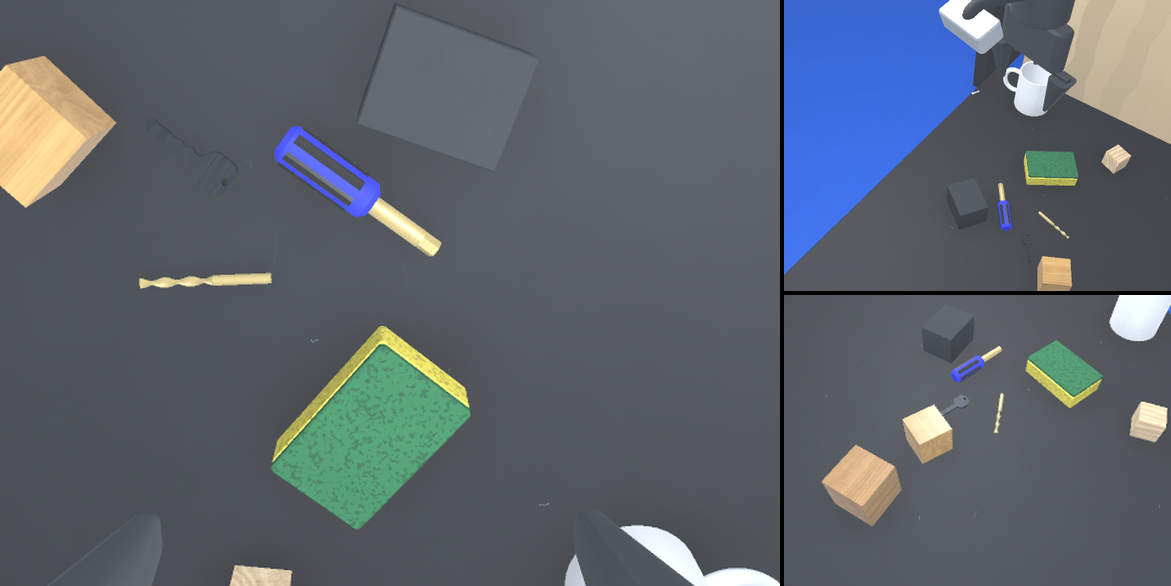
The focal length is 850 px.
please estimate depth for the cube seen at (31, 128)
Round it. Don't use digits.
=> Thirty-seven centimetres.
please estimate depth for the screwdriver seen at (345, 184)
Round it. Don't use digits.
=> Forty-one centimetres.
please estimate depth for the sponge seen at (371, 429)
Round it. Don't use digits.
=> Forty-five centimetres.
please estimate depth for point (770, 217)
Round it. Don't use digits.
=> Forty-four centimetres.
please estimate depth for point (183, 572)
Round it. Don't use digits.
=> Fifty-one centimetres.
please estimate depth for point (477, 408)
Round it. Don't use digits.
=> Forty-eight centimetres.
